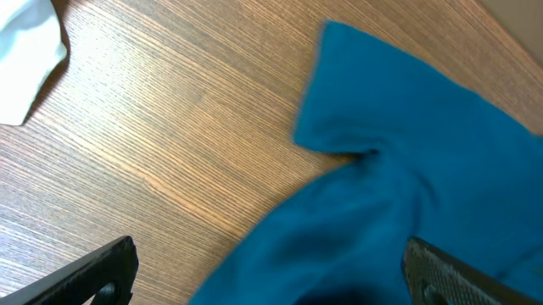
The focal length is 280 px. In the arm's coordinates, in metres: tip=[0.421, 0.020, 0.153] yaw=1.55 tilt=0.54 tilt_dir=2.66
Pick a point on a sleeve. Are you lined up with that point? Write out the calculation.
Sleeve: at (399, 177)
Where the gripper would land: (224, 193)
Error right in the image ~ 0.184 m
Error up in the image ~ 0.014 m
Image right, in the arm's axes = (cos(yaw), sin(yaw)) = (cos(1.55), sin(1.55)) = (0.021, 1.000)
Image up, in the arm's axes = (-sin(yaw), cos(yaw)) = (-1.000, 0.021)
Move = error right * image right + error up * image up = 0.184 * (0.021, 1.000) + 0.014 * (-1.000, 0.021) = (-0.010, 0.184) m
Goal = tip + move = (0.421, 0.020) + (-0.010, 0.184) = (0.411, 0.204) m
Distance to move = sqrt((-0.010)**2 + 0.184**2) = 0.184 m
Lined up (within 0.02 m)? 0.184 >= 0.02, so no
